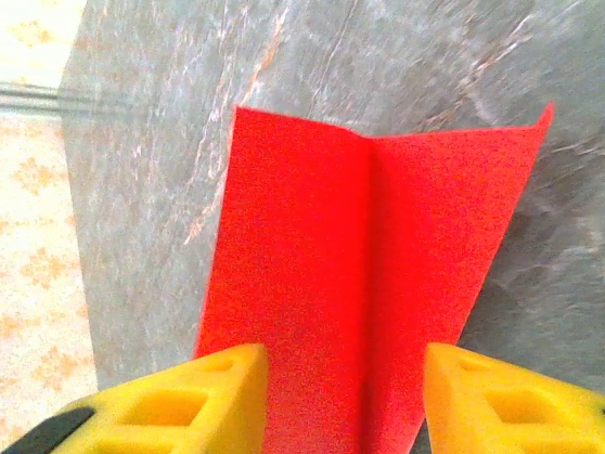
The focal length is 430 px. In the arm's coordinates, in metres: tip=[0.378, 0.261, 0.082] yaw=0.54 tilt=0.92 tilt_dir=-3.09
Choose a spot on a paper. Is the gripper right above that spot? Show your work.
Paper: at (351, 262)
Spot straight below the gripper: (495, 305)
Offset right in the picture ≈ -0.041 m
Offset up in the picture ≈ 0.011 m
Picture right, in the arm's axes = (cos(yaw), sin(yaw)) = (cos(0.54), sin(0.54)) = (0.858, 0.514)
Picture up, in the arm's axes = (-sin(yaw), cos(yaw)) = (-0.514, 0.858)
Move = offset right × picture right + offset up × picture up = -0.041 × (0.858, 0.514) + 0.011 × (-0.514, 0.858) = (-0.041, -0.012) m
Target = tip + move = (0.378, 0.261) + (-0.041, -0.012) = (0.337, 0.249) m
Distance to move = √((-0.041)² + (-0.012)²) = 0.043 m
Lined up (within 0.02 m)? 0.043 ≥ 0.02, so no
